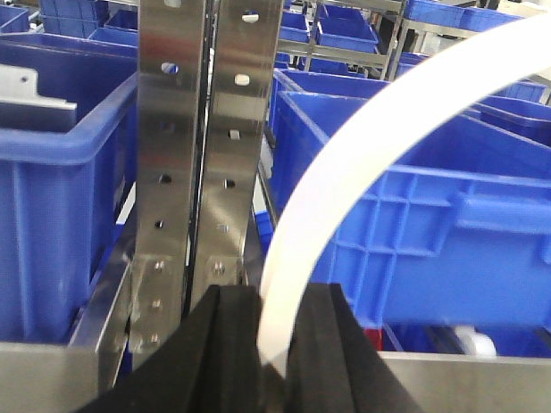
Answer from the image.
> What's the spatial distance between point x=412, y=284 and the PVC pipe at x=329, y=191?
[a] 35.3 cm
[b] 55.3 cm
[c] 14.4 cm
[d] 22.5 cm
a
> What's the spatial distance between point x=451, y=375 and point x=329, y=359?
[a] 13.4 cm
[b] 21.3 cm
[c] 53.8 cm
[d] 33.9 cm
d
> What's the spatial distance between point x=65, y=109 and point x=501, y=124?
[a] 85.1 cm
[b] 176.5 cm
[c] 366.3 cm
a
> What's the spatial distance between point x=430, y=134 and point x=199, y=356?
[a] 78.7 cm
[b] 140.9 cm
a
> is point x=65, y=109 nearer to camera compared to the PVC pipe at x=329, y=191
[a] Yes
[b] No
b
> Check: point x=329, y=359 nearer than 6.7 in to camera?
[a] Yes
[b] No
a
